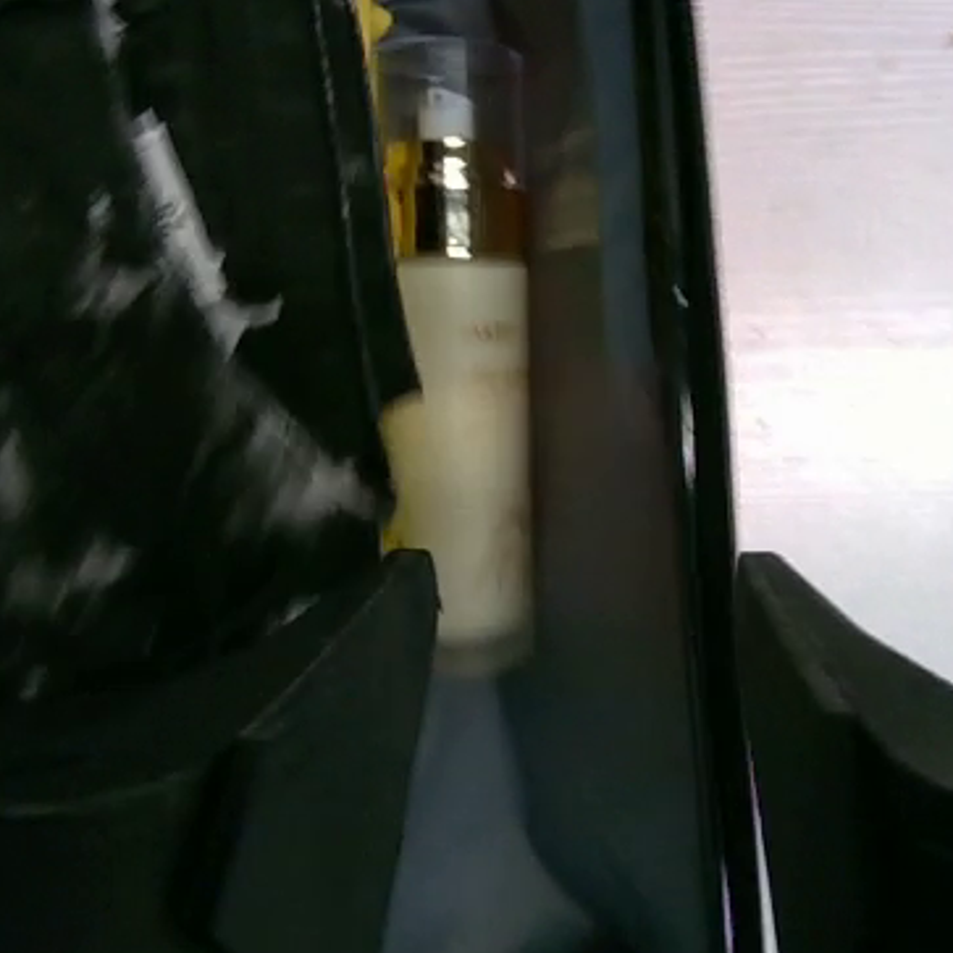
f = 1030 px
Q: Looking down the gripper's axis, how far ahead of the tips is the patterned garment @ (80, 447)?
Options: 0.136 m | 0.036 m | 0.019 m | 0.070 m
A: 0.036 m
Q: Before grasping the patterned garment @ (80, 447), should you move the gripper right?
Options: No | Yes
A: No
